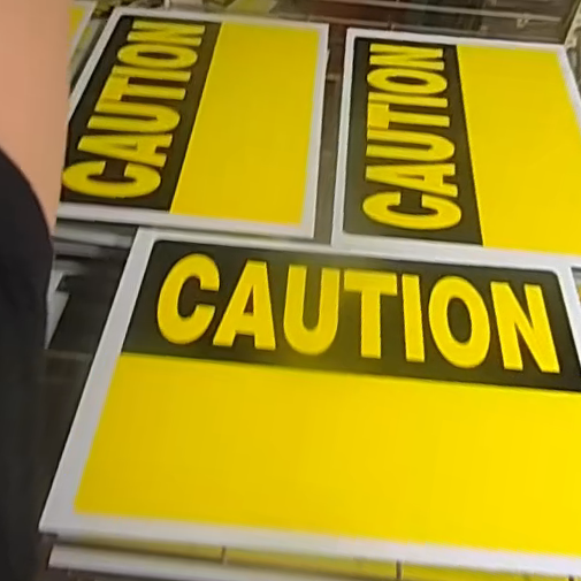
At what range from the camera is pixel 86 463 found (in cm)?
38.7

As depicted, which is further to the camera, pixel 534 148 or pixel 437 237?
pixel 534 148

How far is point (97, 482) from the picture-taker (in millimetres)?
381

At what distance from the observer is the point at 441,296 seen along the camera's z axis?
49.1cm

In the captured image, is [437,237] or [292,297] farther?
[437,237]

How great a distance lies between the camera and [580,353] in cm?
46.5

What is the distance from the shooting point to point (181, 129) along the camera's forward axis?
618 mm

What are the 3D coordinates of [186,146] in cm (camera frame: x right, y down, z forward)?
(-9.7, -13.4, 60.2)

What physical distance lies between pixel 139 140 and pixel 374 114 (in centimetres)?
23.3

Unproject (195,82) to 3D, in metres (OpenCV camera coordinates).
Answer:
(-0.099, -0.217, 0.672)

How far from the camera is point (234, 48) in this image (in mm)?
713

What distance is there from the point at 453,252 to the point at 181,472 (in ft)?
0.928

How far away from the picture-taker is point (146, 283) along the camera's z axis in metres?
0.487

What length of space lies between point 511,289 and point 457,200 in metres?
0.109

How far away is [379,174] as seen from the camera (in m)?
0.588

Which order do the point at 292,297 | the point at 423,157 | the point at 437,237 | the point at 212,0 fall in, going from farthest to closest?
the point at 212,0 → the point at 423,157 → the point at 437,237 → the point at 292,297

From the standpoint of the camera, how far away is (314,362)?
44.8 cm

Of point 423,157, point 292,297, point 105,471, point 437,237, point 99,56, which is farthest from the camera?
point 99,56

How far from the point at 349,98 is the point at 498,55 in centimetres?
19.8

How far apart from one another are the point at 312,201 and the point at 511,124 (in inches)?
9.25

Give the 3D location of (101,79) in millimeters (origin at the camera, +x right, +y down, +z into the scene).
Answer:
(-193, -216, 664)

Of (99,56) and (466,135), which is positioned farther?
(99,56)

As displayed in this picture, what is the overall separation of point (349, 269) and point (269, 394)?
0.433ft
